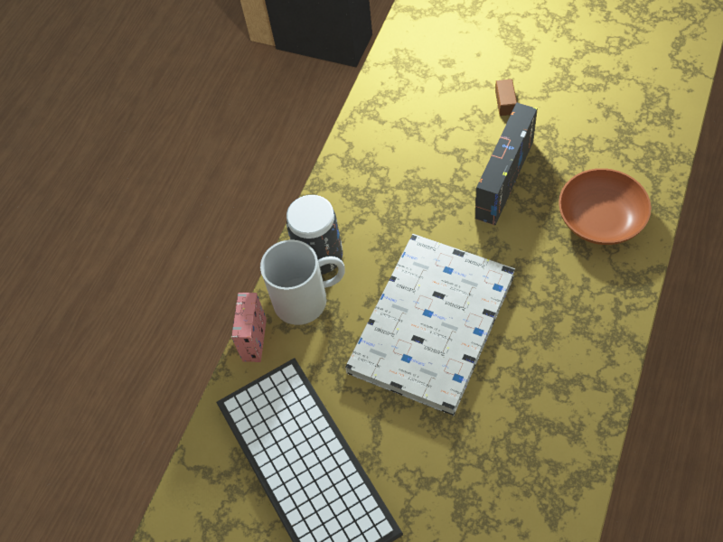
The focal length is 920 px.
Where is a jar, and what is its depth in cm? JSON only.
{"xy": [315, 228], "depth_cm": 132.6}
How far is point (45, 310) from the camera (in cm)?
233.4
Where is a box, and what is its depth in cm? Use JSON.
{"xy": [248, 327], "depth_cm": 129.5}
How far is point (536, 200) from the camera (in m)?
1.463
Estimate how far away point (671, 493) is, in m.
1.971
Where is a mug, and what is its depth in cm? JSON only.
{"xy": [295, 271], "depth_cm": 140.4}
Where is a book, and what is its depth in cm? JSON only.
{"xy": [431, 323], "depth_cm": 134.1}
